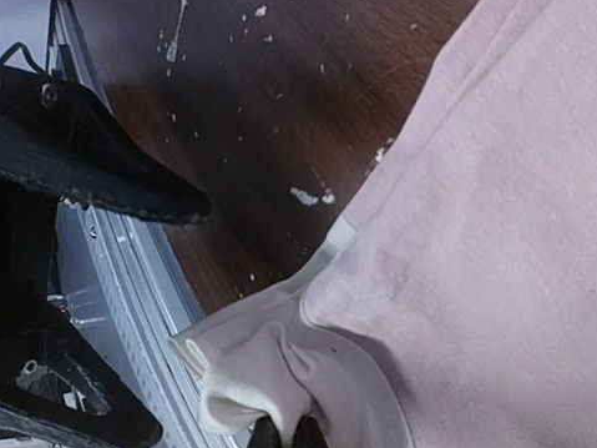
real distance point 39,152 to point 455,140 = 8.0 cm
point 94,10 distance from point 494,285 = 34.0 cm
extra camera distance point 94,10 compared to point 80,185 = 20.8 cm
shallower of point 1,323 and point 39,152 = point 39,152
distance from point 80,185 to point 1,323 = 8.1 cm
